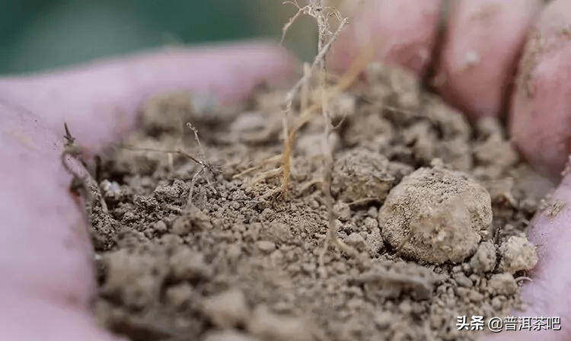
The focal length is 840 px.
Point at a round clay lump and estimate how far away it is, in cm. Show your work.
Pixel: (436, 215)
Edges: (379, 221), (491, 210)
Size in the image = √((491 − 379)² + (221 − 210)²) = 113 px
Actual size ≈ 1.9 cm
Depth = focal length × actual size ÷ size in the image = 840 × 1.9 ÷ 113 = 14.1 cm
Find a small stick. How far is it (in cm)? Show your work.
Pixel: (85, 178)
Edges: (63, 123), (106, 214)
Size in the image = √((106 − 63)² + (214 − 123)²) = 101 px
Actual size ≈ 1.7 cm
Depth = focal length × actual size ÷ size in the image = 840 × 1.7 ÷ 101 = 14.1 cm
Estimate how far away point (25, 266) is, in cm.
12.4
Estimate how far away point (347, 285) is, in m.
0.133
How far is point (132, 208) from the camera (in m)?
0.147
